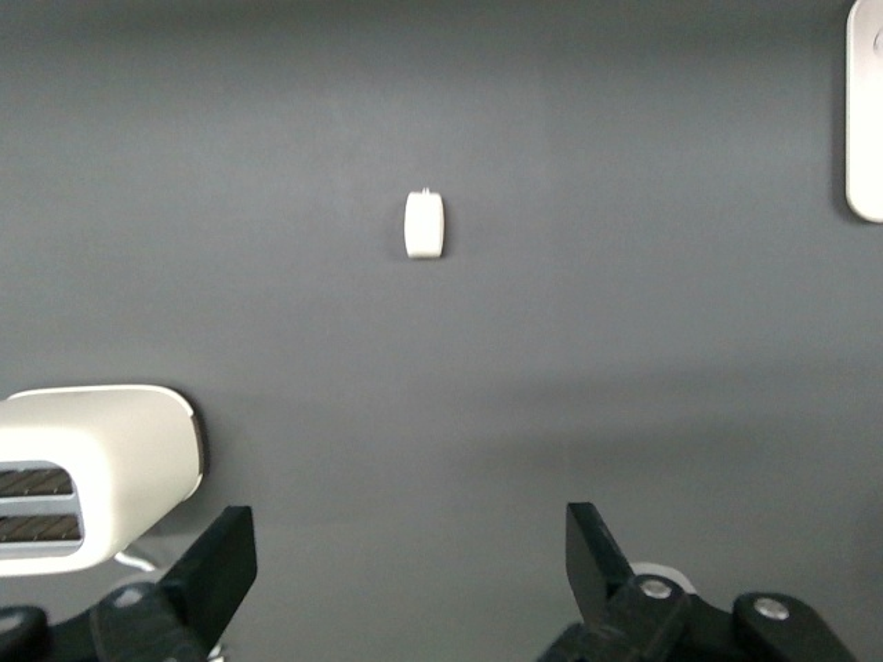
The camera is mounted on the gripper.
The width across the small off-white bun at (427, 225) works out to 0.04 m.
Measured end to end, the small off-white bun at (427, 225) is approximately 0.07 m.
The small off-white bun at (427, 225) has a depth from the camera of 0.53 m.
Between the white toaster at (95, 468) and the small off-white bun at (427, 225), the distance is 0.36 m.
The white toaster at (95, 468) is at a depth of 0.44 m.
